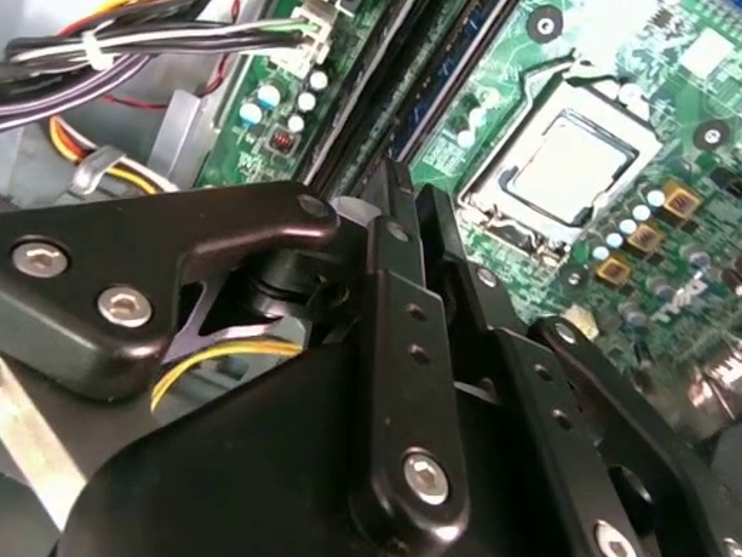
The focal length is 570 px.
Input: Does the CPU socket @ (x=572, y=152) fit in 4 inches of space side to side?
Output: yes
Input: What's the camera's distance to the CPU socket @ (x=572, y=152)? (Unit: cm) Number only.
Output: 20
